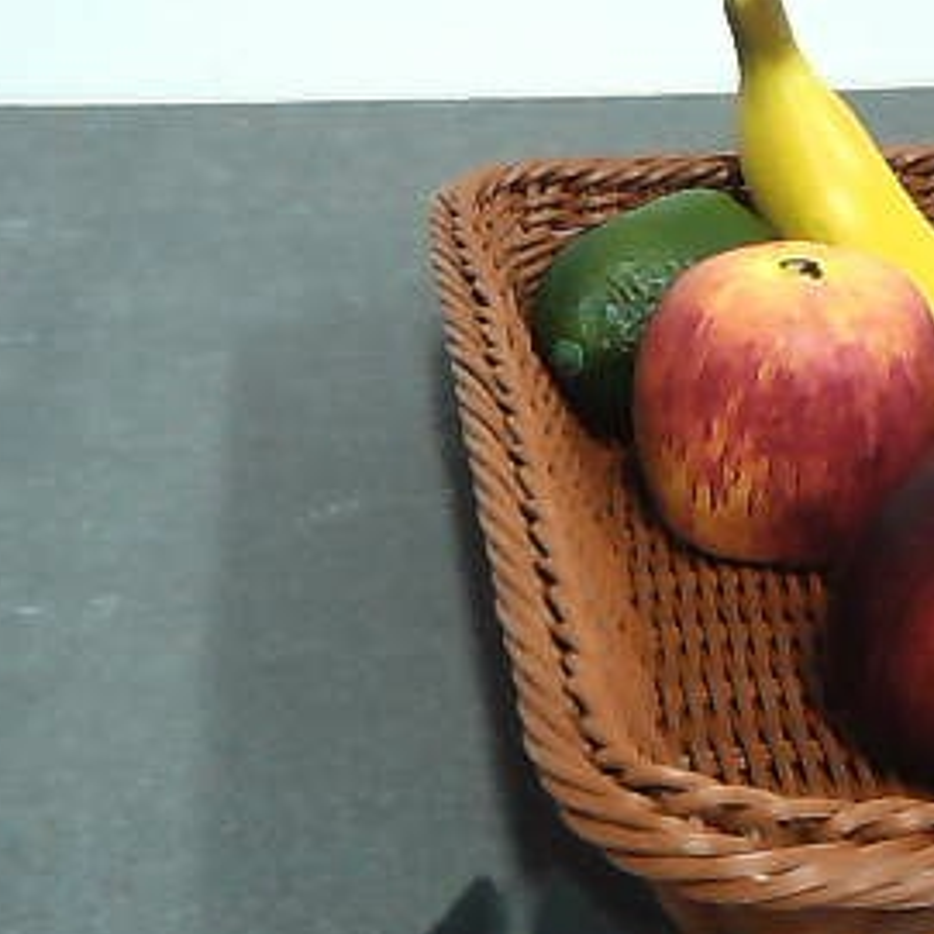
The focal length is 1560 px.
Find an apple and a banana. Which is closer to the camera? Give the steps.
Apple: at (790, 353), depth ~ 33.2 cm
Banana: at (821, 180), depth ~ 41.4 cm
Depths: 33.2 < 41.4
Closer: apple
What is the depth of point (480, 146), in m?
0.664
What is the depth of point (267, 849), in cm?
30.1
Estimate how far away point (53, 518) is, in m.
0.404
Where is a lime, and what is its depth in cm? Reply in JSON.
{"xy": [601, 294], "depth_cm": 39.9}
